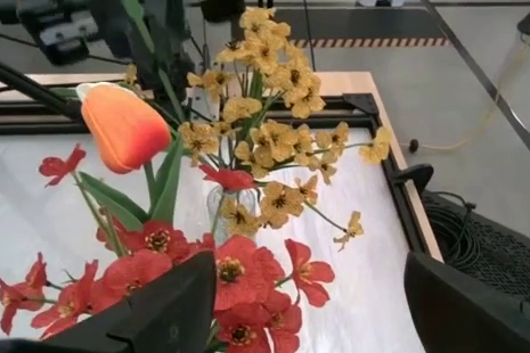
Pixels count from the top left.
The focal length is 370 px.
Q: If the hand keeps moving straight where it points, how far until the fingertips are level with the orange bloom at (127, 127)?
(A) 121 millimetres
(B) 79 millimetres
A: B
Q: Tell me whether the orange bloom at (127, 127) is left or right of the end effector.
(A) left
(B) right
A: A
